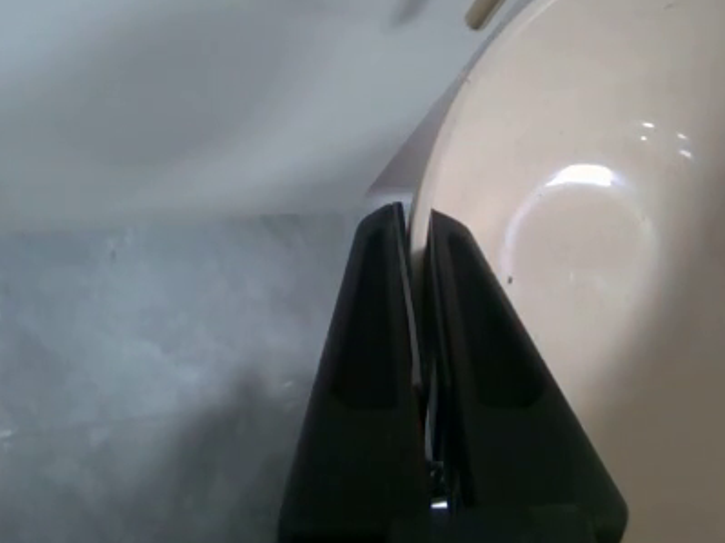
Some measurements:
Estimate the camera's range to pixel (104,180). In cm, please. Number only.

50.0

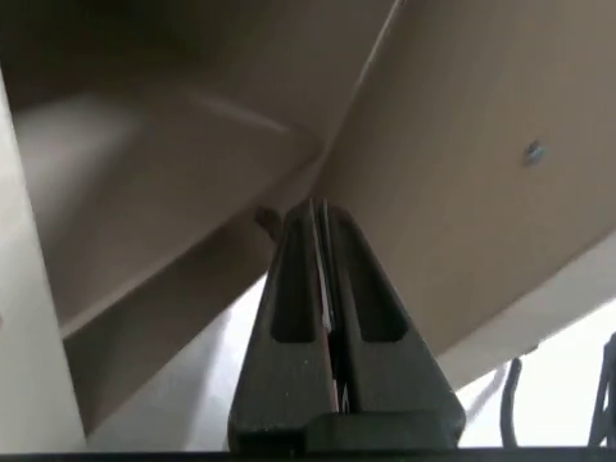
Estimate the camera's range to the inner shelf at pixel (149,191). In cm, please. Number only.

40.3

